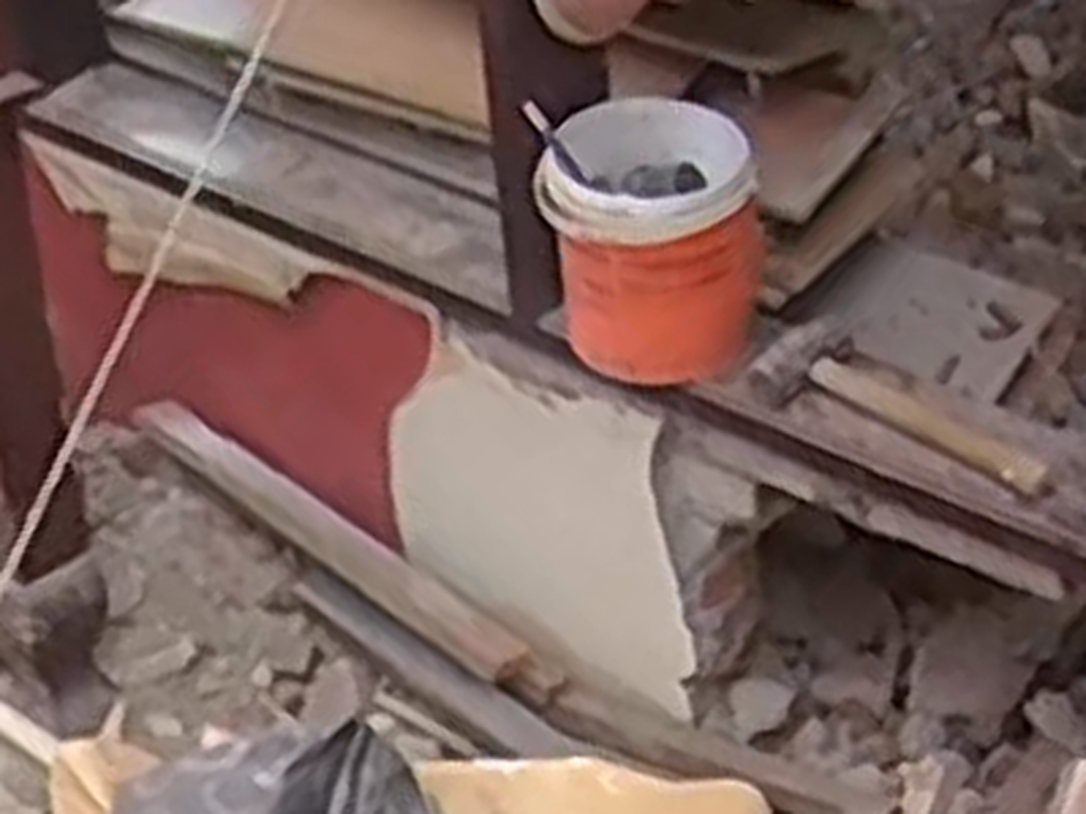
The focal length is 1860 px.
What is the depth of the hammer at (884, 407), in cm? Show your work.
Edge pixels: (756, 357), (1052, 479)
True size across the view ≈ 28.7 cm
Apparent size = sqrt((1052 - 756)^2 + (479 - 357)^2) = 320 px
Distance from the camera = focal length * true size / apparent size = 1860 * 28.7 / 320 = 166.8 cm
